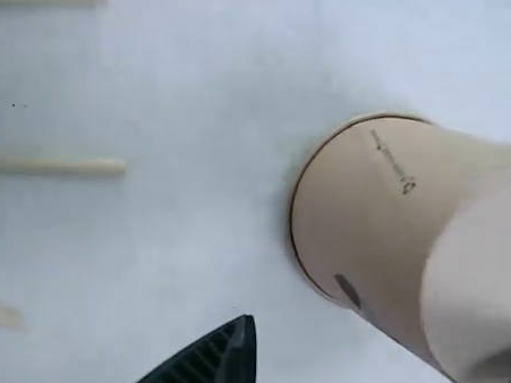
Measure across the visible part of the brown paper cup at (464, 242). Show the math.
Real size ≈ 5.5 cm
Edge pixels: (429, 363), (493, 143)
Size in pixels = √((493 - 429)² + (363 - 143)²) = 229 px
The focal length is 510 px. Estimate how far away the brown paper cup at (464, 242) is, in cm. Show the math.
Distance = focal length · real size / size in pixels = 510 · 5.5 / 229 = 12.2 cm
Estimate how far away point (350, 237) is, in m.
0.143
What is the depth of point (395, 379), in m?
0.210
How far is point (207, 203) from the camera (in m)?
0.185
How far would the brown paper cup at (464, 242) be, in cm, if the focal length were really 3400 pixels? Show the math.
Distance = focal length · real size / size in pixels = 3400 · 5.5 / 229 = 81.7 cm
